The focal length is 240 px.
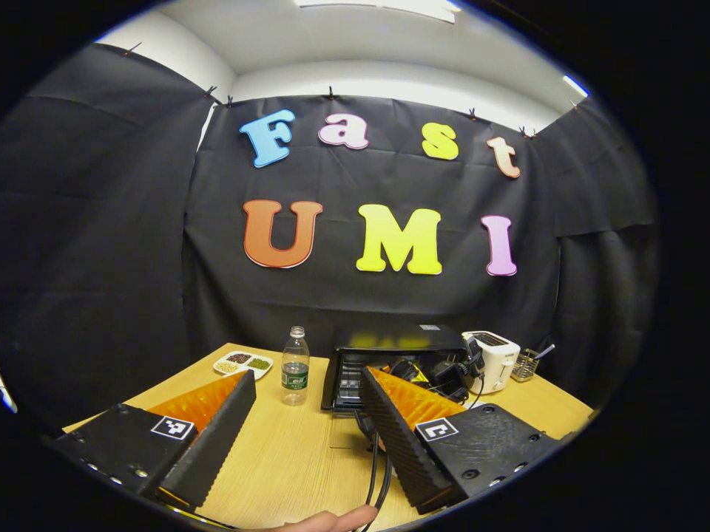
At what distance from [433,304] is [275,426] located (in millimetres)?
736

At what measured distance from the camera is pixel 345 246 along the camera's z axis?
2.901 feet

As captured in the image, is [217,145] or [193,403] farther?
[217,145]

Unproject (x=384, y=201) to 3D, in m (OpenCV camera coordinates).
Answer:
(0.124, -0.292, 0.914)

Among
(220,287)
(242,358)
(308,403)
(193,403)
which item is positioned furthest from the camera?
(220,287)

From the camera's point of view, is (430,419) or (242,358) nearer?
(430,419)

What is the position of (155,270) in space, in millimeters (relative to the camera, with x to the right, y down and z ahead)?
(-707, 12, 627)

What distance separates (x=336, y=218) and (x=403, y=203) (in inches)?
11.13

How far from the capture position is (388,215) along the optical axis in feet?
2.968

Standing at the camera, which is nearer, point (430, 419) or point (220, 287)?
point (430, 419)

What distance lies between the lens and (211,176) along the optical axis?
81.9 centimetres

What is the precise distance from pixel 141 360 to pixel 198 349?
11.47 inches

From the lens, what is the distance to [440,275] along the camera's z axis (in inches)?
35.52

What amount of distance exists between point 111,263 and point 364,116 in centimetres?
124.3

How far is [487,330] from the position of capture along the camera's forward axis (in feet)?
2.868

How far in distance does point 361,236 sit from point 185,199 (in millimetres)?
743

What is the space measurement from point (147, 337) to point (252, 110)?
4.115ft

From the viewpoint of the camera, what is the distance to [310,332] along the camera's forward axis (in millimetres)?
854

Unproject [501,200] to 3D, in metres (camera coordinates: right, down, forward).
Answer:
(0.702, -0.341, 0.915)

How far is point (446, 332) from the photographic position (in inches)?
21.88

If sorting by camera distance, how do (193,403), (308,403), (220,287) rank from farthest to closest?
1. (220,287)
2. (308,403)
3. (193,403)

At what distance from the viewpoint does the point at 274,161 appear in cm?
86.8

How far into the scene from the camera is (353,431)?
37.0 cm
